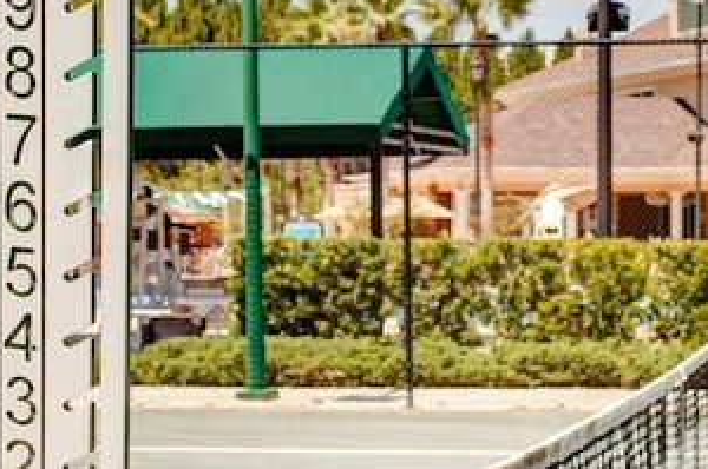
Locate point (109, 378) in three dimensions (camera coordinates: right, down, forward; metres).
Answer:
(-0.34, 0.20, 2.28)

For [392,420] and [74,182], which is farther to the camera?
[392,420]

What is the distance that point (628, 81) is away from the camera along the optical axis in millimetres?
47031

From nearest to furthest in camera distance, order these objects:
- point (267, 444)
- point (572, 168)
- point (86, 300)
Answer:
1. point (86, 300)
2. point (267, 444)
3. point (572, 168)

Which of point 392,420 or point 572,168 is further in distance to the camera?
point 572,168

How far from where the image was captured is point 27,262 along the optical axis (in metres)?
2.31

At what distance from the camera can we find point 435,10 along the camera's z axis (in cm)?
5613

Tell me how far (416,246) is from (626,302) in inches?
101

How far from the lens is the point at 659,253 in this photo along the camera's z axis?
1860 centimetres

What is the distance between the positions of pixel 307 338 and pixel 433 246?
183 centimetres

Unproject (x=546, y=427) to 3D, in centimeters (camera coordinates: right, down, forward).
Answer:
(182, 184, 1509)

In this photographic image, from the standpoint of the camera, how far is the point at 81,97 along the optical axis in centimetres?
230

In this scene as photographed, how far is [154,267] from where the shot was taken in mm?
22819

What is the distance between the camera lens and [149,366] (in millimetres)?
18604

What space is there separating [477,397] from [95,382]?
1500 cm

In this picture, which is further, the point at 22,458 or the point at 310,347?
the point at 310,347

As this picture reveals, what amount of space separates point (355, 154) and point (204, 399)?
15.6 feet

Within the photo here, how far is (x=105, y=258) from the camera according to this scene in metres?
2.29

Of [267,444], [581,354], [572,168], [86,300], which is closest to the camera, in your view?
[86,300]

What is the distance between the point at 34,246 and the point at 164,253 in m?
20.8

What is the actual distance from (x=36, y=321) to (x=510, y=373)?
51.8ft

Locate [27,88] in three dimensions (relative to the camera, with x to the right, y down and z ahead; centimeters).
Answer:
(-46, -20, 231)

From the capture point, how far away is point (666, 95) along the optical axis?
153 feet
